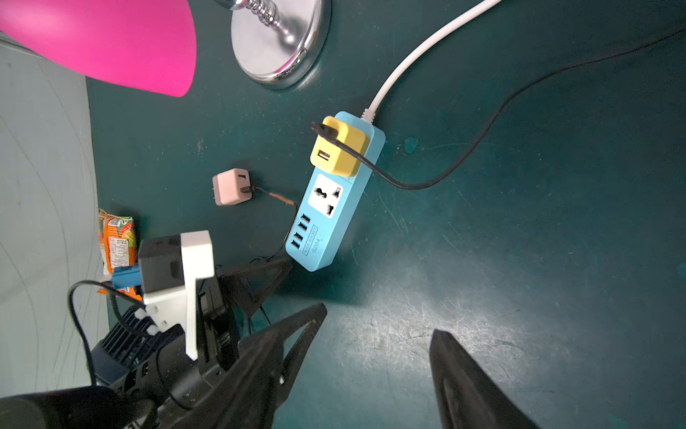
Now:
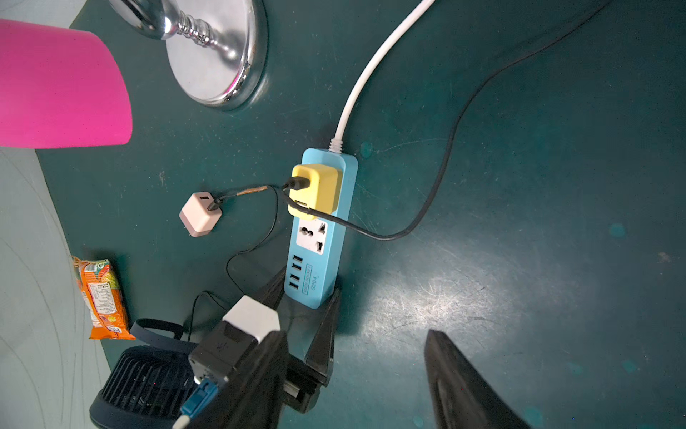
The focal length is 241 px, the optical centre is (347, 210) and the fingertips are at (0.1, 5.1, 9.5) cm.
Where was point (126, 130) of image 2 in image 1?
[186, 80]
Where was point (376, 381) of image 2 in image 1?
[380, 392]
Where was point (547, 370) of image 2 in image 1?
[582, 417]
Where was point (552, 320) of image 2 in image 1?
[595, 361]
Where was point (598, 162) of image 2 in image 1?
[673, 192]
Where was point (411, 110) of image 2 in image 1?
[466, 111]
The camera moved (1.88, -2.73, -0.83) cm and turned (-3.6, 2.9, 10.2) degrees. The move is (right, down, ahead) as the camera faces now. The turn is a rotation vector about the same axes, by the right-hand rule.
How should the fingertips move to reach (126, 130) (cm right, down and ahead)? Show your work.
In image 1: (186, 80)
Lens distortion: small, but non-square pixels can throw off triangulation
Depth ≈ 20.3 cm
Right of the camera ≈ -18.7 cm
Down from the camera ≈ -6.3 cm
From the fingertips = (right, down, depth) − fingertips = (-18.7, -6.3, 20.3) − (0.1, 5.1, 9.5) = (-18.8, -11.4, 10.8) cm
Between the fingers? no
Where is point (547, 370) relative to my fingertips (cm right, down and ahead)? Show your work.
In image 1: (582, 417)
Lens distortion: small
Without the rotation = (582, 417) rotated by (3.6, -2.9, -10.2) degrees = (578, 344)
Parallax in x = 578 − 547 = 31 px
Pixels from centre = 578 − 347 = 231 px
Depth = (focal length × move right − pixels from centre × move ahead) / parallax = (241 × 1.88 − 231 × (-0.83)) / 31 = (453.08 − (-191.73)) / 31 = 644.81 / 31 = 20.8 cm
Right of the camera ≈ 17.3 cm
Down from the camera ≈ 12.9 cm
From the fingertips = (right, down, depth) − fingertips = (17.3, 12.9, 20.8) − (0.1, 5.1, 9.5) = (17.2, 7.8, 11.3) cm
Between the fingers? no
